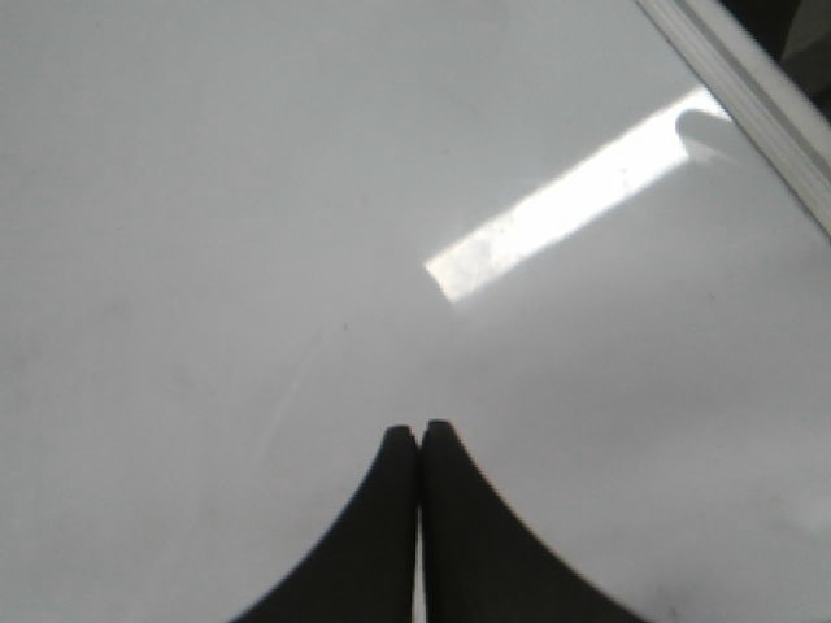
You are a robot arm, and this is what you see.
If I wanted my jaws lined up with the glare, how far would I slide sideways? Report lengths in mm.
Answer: 60 millimetres right
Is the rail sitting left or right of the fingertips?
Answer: right
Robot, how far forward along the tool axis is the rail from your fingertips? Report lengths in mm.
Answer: roughly 140 millimetres
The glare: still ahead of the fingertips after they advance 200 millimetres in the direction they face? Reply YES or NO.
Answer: NO
